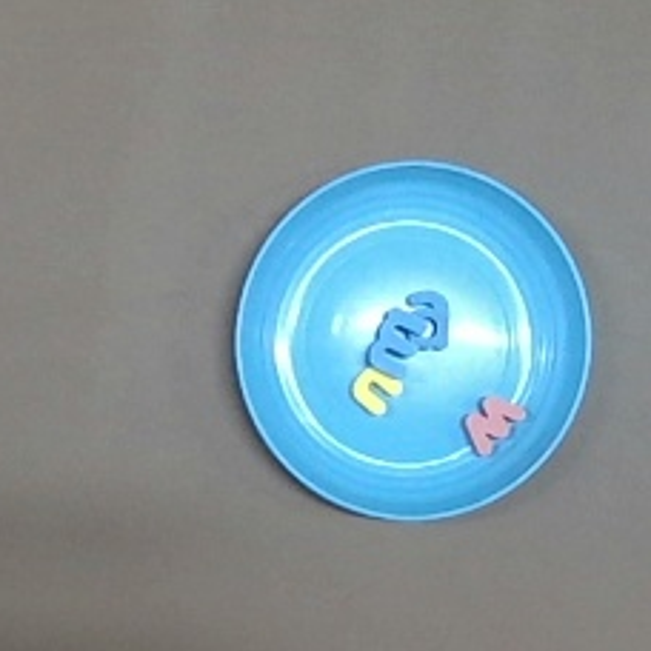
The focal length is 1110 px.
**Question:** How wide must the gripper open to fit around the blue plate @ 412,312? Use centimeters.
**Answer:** 20

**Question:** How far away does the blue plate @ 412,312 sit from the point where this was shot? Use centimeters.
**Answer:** 62

